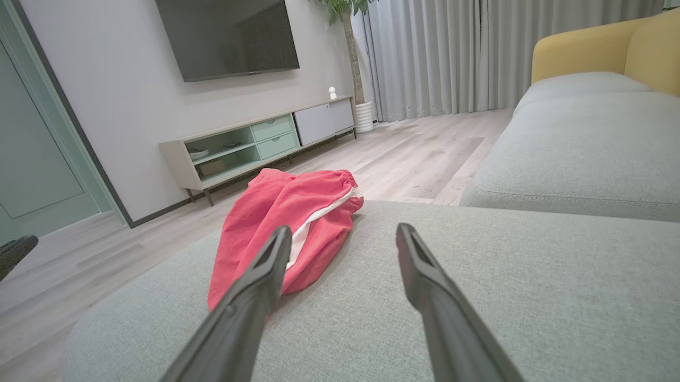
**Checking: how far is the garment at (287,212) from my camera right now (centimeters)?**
34.0 cm, roughly.

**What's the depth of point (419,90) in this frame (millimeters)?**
About 3504 mm.

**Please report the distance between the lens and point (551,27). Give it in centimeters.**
Point (551,27) sits about 249.2 cm away.

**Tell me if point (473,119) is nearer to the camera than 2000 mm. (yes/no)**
No

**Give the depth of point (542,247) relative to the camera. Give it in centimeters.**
It's roughly 27.9 cm from the lens.

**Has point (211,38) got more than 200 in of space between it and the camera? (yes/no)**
No

